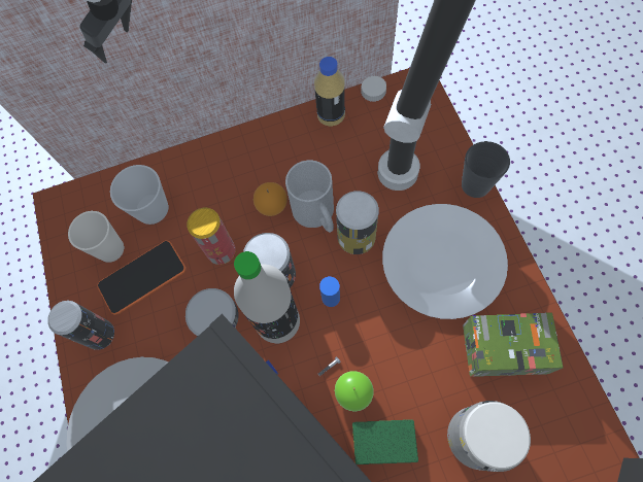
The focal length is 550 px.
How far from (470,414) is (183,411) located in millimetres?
485

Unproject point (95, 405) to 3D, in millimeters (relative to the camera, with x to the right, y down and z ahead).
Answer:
(-368, 267, 879)

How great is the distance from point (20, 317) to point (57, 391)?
26.7cm

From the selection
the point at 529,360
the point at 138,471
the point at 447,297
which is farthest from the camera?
the point at 447,297

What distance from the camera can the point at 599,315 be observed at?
1.548 meters

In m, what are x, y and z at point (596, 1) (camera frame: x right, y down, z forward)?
(0.926, -0.810, 1.930)

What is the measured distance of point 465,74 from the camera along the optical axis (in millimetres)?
1852

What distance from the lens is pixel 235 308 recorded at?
90.9cm

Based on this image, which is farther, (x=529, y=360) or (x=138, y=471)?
(x=529, y=360)

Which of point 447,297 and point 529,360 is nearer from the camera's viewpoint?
point 529,360

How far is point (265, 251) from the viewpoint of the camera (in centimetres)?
85.7

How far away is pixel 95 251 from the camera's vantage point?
90.8 centimetres

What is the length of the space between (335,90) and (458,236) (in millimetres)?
329

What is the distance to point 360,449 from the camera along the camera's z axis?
826mm

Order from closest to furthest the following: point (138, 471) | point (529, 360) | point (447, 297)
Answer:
point (138, 471) → point (529, 360) → point (447, 297)

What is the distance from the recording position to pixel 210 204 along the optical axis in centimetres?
101.4

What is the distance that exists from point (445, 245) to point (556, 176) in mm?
914

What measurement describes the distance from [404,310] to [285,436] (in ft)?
1.909

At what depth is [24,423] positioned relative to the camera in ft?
4.944

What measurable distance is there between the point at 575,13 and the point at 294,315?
5.410ft

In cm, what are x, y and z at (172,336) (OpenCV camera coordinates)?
(-25.4, 16.2, 92.7)

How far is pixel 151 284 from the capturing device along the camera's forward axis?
954 millimetres
